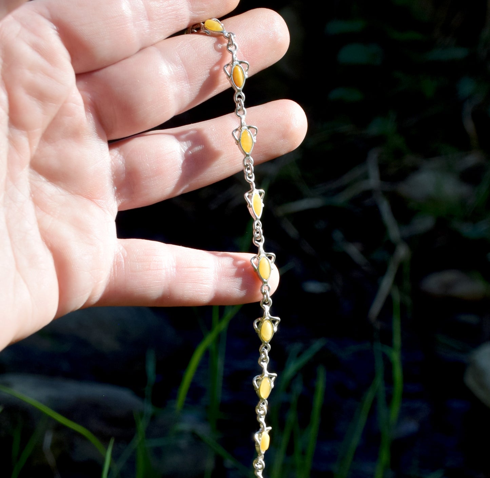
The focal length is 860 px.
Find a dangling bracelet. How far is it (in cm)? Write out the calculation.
Pixel: (256, 210)
Opposite edges: (215, 18), (259, 474)
Apparent span = √((259 − 215)² + (474 − 18)²) = 458 px
Actual span ≈ 14.4 cm
Distance from the camera = focal length × actual span ÷ apparent span = 860 × 14.4 ÷ 458 = 27.0 cm
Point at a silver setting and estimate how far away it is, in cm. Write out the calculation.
Pixel: (206, 30)
Opposite edges: (187, 28), (227, 32)
Apparent span = √((227 − 187)² + (32 − 28)²) = 40 px
Actual span ≈ 1.3 cm
Distance from the camera = focal length × actual span ÷ apparent span = 860 × 1.3 ÷ 40 = 27.9 cm
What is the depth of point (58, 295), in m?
0.262
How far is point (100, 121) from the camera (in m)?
0.270
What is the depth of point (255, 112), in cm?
28.2
